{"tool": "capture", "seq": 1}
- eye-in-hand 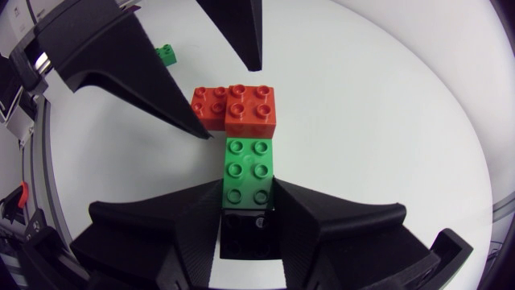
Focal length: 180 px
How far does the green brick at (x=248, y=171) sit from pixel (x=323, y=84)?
Just about 0.185 m.
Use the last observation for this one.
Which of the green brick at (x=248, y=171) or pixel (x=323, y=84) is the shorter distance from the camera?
The green brick at (x=248, y=171) is nearer.
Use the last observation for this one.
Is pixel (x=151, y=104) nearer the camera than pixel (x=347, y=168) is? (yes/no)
Yes.
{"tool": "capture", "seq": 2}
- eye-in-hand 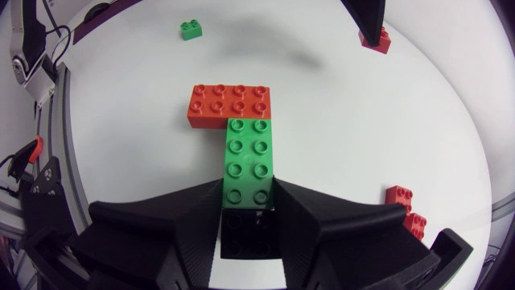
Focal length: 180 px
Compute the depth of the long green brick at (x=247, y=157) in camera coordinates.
Roughly 0.123 m.
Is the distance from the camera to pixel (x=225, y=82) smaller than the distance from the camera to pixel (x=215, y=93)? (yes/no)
No.
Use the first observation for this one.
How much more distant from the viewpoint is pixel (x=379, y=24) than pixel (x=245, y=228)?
0.320 m, approximately.
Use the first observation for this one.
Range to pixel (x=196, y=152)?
0.180 m or so.
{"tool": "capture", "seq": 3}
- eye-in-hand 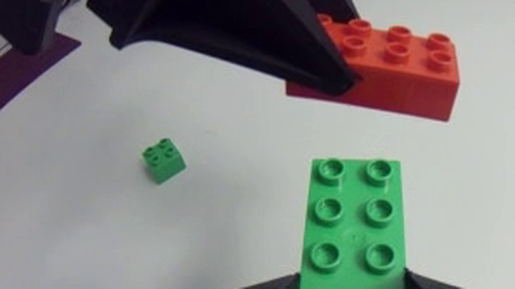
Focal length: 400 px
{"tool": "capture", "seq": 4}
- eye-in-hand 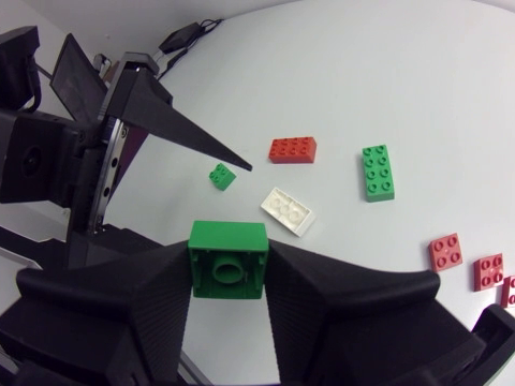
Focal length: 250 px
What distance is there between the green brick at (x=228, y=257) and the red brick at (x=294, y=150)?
It comes to 0.246 m.
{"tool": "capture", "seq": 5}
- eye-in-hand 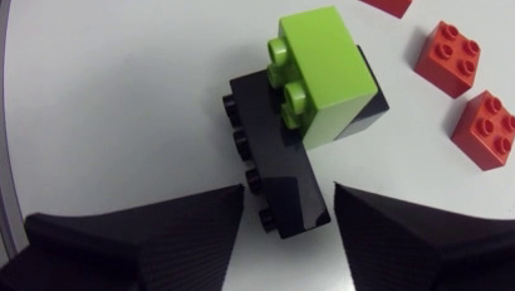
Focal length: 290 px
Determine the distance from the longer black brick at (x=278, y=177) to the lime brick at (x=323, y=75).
Approximately 0.041 m.
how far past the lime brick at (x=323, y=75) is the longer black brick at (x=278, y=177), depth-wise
0.025 m more distance.
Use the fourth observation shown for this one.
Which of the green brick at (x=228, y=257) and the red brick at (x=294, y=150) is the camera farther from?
I think the red brick.
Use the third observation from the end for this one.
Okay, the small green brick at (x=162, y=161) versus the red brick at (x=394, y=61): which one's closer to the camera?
The red brick is nearer the lens.
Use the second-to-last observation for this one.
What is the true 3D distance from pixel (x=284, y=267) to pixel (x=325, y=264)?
I'd say 0.014 m.
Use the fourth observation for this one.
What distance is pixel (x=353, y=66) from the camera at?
Depth: 0.359 m.
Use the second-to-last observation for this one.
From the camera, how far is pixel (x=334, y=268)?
I'd estimate 0.064 m.
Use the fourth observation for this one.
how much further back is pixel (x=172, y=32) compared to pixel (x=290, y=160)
0.706 m more distance.
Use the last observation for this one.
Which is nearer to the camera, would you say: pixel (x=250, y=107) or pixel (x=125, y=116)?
Pixel (x=250, y=107), by the look of it.
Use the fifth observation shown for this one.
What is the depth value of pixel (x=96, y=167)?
The camera is 0.136 m from pixel (x=96, y=167).
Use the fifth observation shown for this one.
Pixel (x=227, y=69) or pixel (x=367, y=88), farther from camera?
Probably pixel (x=227, y=69).
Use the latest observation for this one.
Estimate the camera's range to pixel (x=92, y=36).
Depth: 0.154 m.
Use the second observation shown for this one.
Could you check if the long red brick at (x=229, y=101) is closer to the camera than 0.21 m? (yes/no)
Yes.
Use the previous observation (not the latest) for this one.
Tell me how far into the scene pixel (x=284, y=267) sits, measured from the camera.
Close to 0.076 m.
